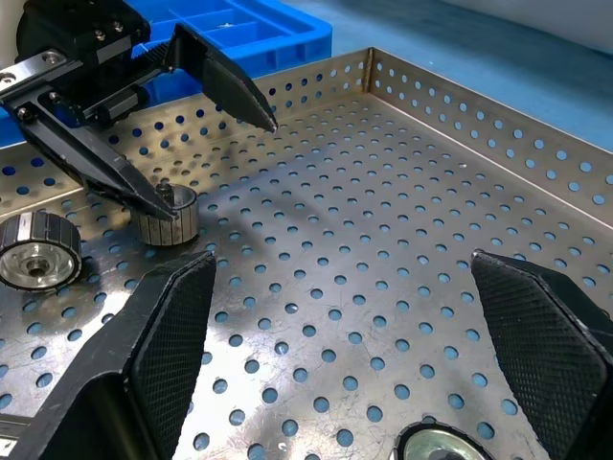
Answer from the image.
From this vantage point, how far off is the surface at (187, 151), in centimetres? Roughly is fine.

About 27 cm from the camera.

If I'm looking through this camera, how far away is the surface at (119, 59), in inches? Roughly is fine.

8 in from the camera.

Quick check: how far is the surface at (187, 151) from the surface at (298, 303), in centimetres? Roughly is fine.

I get 15 cm.

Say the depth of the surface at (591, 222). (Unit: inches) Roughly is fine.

The surface at (591, 222) sits about 9 in away.

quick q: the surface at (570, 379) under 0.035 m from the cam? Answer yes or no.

no

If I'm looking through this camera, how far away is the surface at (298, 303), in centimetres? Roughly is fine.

Looks like 18 cm.

